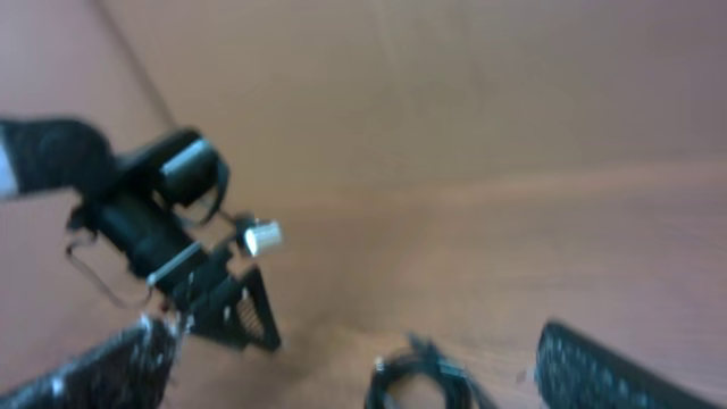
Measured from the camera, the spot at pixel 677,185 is 454 millimetres away.
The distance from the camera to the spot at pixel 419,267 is 508 millimetres.
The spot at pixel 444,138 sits 618 millimetres from the camera.
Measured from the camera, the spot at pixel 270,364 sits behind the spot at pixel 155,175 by 141 millimetres.
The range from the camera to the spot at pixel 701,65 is 437 millimetres.
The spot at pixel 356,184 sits 752 millimetres from the camera.
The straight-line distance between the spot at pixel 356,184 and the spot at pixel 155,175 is 459 millimetres.
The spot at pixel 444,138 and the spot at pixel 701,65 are 327 millimetres apart.
